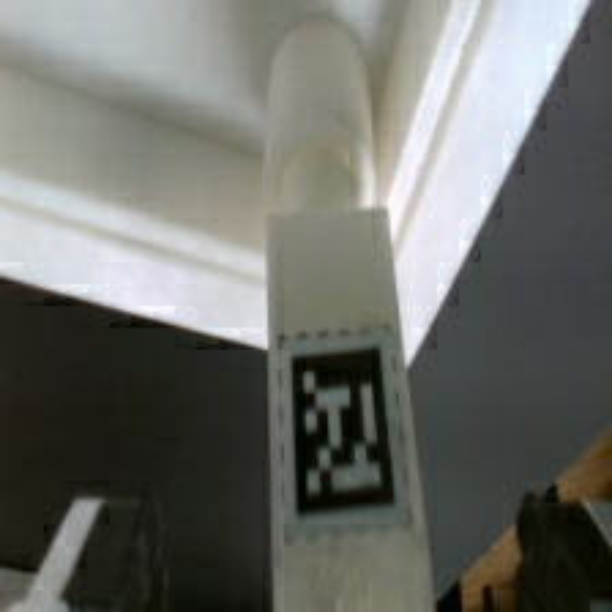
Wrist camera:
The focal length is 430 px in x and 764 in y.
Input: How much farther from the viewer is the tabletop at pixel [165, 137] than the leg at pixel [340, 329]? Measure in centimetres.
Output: approximately 4.5 cm
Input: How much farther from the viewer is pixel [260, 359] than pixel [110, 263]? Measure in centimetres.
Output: approximately 7.6 cm
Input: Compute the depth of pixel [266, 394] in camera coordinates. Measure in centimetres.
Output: approximately 22.9 cm
